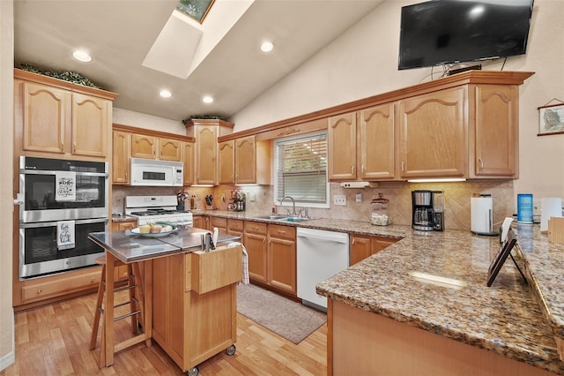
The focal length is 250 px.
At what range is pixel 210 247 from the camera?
1.72 metres

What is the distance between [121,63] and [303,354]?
3806 millimetres

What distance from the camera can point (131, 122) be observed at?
13.5 ft

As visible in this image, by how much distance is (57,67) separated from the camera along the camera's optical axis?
2.99m

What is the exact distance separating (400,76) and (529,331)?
2766mm

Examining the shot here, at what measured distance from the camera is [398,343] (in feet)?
2.59

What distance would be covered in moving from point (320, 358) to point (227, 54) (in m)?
3.53

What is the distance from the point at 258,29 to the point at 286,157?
1736 millimetres

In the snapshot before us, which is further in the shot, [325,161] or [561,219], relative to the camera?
[325,161]

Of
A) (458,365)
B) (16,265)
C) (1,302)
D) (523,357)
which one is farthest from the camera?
(16,265)

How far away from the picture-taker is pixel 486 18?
7.04 ft

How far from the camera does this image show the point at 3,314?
180 centimetres

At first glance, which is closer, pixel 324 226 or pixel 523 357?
pixel 523 357

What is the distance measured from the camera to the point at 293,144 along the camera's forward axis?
151 inches

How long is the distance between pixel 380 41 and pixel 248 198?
299 centimetres

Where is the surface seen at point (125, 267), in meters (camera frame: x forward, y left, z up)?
(3.32, 2.07, -1.05)

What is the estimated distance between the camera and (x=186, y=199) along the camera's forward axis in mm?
4652

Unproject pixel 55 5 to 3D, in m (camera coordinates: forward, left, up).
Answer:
(2.39, 2.15, 1.73)

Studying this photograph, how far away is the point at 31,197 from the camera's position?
2617 millimetres

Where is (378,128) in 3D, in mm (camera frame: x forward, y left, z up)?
(2564, -984, 607)

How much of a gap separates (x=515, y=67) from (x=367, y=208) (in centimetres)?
182

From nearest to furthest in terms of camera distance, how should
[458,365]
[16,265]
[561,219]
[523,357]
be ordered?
1. [523,357]
2. [458,365]
3. [561,219]
4. [16,265]

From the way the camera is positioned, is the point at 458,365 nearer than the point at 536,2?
Yes
